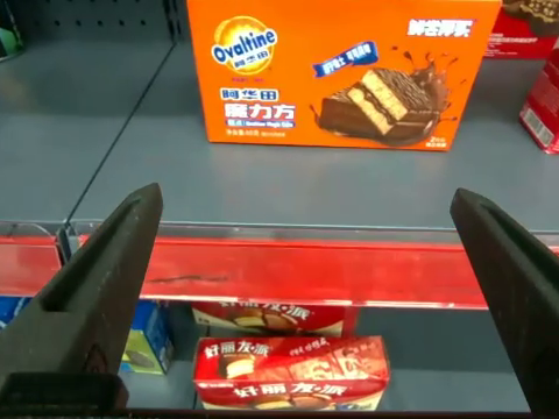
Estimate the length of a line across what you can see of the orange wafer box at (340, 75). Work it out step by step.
Physical span ≈ 18.4 cm
Edges: (198, 75), (475, 75)
Apparent span = 475 - 198 = 277 px
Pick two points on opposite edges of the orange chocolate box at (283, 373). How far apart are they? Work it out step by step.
Physical span ≈ 25.7 cm
Edges: (195, 373), (388, 373)
Apparent span = 388 - 195 = 193 px
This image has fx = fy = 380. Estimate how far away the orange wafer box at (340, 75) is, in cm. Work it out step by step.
Distance = focal length · physical span / apparent span = 380 · 18.4 / 277 = 25.2 cm
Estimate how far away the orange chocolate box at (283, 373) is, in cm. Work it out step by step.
Distance = focal length · physical span / apparent span = 380 · 25.7 / 193 = 50.6 cm
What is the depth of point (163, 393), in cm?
59.6
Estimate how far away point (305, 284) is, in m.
0.242
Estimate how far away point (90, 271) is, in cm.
8.6
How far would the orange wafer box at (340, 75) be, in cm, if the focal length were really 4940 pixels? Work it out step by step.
Distance = focal length · physical span / apparent span = 4940 · 18.4 / 277 = 328.1 cm
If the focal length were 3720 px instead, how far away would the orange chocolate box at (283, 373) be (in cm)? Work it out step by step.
Distance = focal length · physical span / apparent span = 3720 · 25.7 / 193 = 495.4 cm
